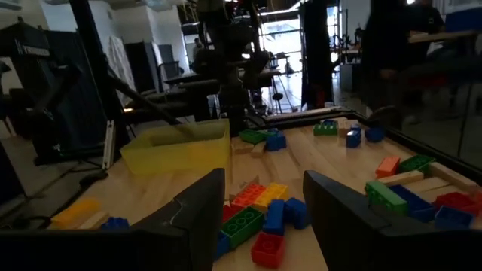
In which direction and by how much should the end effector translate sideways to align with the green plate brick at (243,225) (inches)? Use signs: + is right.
-0.4
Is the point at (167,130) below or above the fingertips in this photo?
above
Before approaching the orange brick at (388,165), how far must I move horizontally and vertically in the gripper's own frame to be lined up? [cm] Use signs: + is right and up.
(23.5, -13.4)
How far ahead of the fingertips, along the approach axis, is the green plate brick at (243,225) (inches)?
6.9
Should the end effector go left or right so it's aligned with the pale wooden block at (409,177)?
right
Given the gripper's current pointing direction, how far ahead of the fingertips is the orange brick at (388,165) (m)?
0.274
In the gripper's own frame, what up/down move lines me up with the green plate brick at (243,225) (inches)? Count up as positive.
-6.9
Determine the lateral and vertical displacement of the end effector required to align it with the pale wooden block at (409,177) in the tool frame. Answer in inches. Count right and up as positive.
(9.9, -5.5)
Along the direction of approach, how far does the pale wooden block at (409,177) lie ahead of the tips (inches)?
9.6
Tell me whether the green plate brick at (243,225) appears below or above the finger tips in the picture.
below
